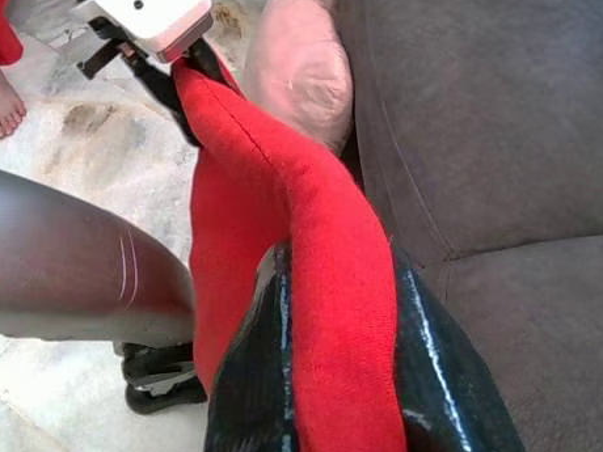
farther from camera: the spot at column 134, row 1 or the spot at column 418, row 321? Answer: the spot at column 134, row 1
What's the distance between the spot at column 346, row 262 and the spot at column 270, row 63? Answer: 83.6 cm
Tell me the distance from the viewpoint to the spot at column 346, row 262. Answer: 6.8 cm
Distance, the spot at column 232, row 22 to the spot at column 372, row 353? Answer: 133.4 cm
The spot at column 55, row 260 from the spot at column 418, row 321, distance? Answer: 30.3 cm
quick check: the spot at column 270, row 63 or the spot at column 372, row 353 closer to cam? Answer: the spot at column 372, row 353
